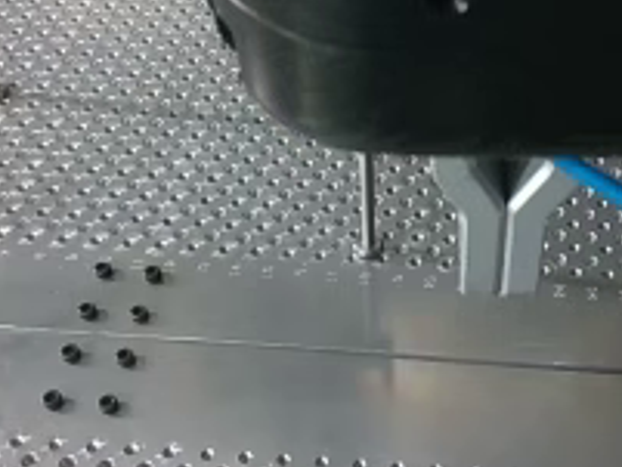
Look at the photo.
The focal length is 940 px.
(1) Which is nearest the camera out of the spot at [416, 180] and the spot at [478, 415]? Tell me briefly.
Solution: Looks like the spot at [478, 415].
(2) Which is nearest the camera out of the spot at [580, 391] and the spot at [69, 103]? Tell me briefly.
Solution: Looks like the spot at [580, 391].
(3) In three-dimensional space, how far apart are the spot at [375, 289] and the spot at [54, 239] (cm)? Tell me briefly.
Solution: Close to 20.5 centimeters.
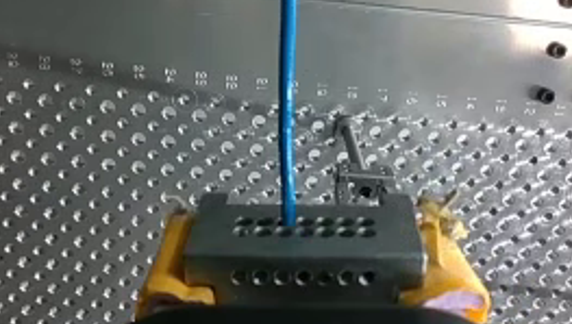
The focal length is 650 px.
(4) Which is nearest the camera out of the perforated counter at [7, 201] and the grey connector at [301, 235]? Tell me briefly.
Solution: Looks like the grey connector.
(5) In three-dimensional space, how far apart are the spot at [523, 157] and the perforated counter at [7, 201] (cm)? Tell me briefly.
Solution: Close to 36.0 centimeters.
